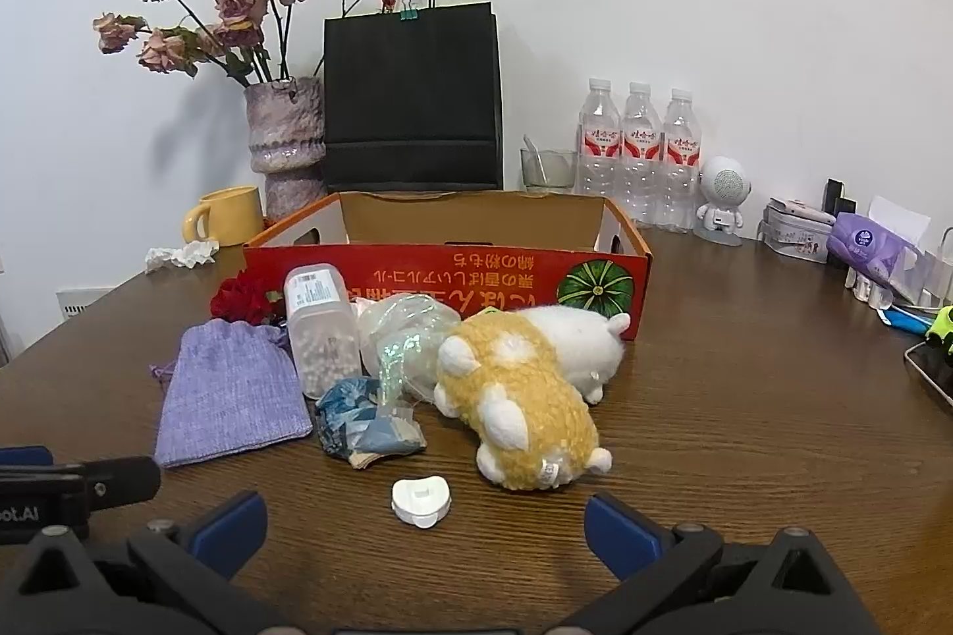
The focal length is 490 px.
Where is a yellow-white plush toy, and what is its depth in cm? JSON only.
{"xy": [500, 379], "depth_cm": 23.4}
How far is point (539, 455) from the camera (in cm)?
20.9
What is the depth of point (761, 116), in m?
0.561
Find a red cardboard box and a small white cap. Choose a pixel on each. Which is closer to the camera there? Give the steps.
Red cardboard box: at (475, 251), depth ≈ 34.9 cm
Small white cap: at (420, 501), depth ≈ 22.5 cm
Depths: 22.5 < 34.9
Closer: small white cap
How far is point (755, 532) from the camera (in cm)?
19.8
